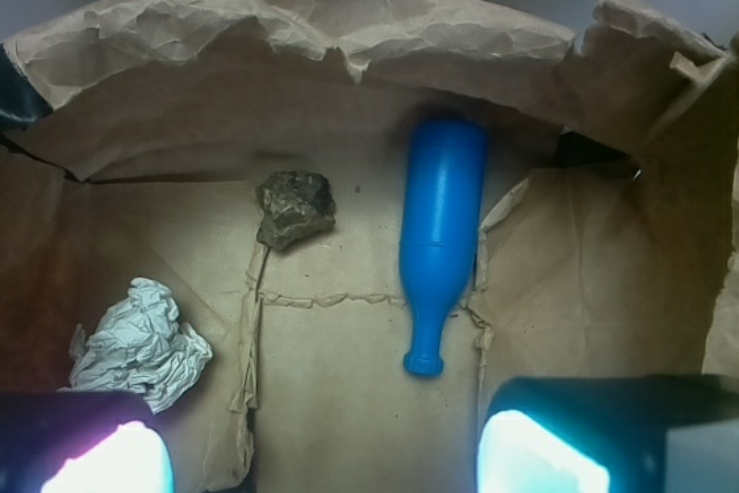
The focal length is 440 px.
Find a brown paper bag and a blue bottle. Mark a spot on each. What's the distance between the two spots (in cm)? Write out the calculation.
Brown paper bag: at (300, 25), depth: about 11.4 cm
Blue bottle: at (442, 228), depth: about 18.3 cm
Difference in the image plane: about 7.6 cm
Depth difference = 18.3 - 11.4 = 6.9 cm
Distance = sqrt(difference in the image plane^2 + depth difference^2) = sqrt(7.6^2 + 6.9^2) = 10.3 cm
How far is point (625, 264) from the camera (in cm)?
18.5
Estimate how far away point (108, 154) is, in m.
0.197
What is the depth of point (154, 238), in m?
0.216
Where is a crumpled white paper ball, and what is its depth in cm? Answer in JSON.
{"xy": [142, 345], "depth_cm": 17.2}
